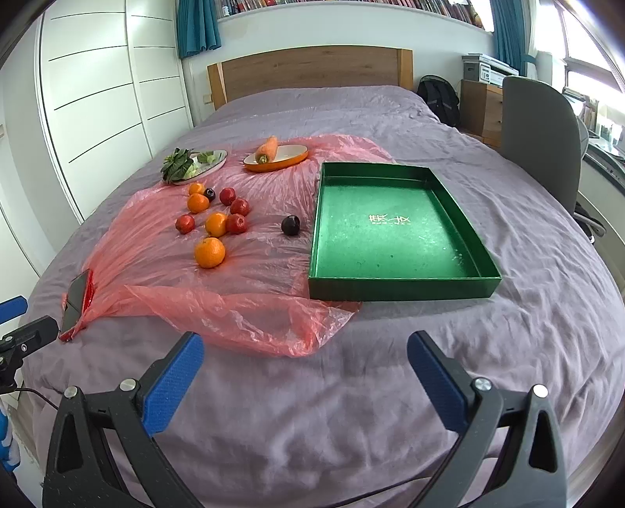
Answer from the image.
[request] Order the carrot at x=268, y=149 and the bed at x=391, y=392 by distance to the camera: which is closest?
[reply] bed
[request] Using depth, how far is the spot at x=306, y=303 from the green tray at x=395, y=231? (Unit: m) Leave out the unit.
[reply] 0.181
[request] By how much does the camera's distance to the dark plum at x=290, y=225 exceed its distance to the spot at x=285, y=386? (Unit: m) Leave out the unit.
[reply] 0.150
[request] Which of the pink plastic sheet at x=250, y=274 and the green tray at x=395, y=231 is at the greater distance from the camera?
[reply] green tray
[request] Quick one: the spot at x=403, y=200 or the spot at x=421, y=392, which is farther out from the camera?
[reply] spot at x=403, y=200
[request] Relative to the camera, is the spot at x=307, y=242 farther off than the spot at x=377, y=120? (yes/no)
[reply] no
